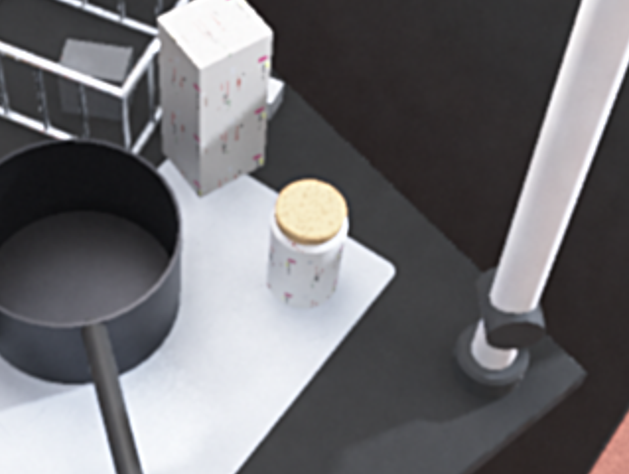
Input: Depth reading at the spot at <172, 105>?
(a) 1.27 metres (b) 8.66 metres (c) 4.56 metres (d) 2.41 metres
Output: a
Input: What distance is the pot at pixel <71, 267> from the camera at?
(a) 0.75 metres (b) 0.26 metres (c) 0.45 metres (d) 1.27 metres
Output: d
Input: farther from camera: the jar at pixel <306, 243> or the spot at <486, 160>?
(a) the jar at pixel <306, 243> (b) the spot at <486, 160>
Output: b
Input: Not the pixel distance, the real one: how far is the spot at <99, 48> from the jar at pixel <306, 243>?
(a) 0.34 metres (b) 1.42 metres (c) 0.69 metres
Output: a
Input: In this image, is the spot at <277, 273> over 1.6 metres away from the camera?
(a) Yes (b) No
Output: b
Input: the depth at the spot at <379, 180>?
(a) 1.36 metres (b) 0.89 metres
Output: a
